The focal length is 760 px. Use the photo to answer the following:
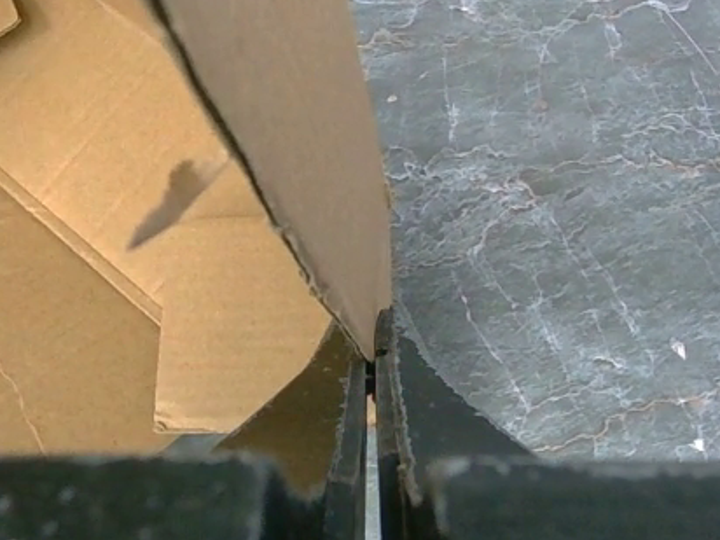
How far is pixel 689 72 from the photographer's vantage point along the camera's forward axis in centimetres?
21.7

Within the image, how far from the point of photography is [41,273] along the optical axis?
0.220 metres

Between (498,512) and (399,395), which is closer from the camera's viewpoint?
(498,512)

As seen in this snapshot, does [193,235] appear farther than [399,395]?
Yes

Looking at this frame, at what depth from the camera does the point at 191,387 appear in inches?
7.42

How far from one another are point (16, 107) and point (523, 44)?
16.0 cm

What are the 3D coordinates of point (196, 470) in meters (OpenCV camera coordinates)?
(-0.007, 0.009, 0.035)

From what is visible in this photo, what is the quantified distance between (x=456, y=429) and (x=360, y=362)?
0.091 ft

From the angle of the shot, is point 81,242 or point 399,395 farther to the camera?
point 81,242

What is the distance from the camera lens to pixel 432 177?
8.66 inches

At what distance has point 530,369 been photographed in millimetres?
200

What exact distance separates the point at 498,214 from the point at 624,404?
6.1 centimetres

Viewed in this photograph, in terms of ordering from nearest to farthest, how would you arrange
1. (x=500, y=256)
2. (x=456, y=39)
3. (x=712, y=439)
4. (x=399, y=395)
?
(x=399, y=395) → (x=712, y=439) → (x=500, y=256) → (x=456, y=39)

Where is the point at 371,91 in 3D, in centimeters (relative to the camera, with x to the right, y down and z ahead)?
(0.4, -5.5, 23.2)

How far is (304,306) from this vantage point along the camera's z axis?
0.191 m

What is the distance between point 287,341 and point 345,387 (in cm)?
8.9

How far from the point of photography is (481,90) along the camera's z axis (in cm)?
22.6

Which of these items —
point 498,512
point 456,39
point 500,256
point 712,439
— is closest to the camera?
point 498,512

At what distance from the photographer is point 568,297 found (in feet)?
0.669

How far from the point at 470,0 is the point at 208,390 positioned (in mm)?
144

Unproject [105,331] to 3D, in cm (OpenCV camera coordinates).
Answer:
(-7.0, 1.7, 21.2)

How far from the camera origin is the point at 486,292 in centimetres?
20.8

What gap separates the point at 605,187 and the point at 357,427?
146 millimetres
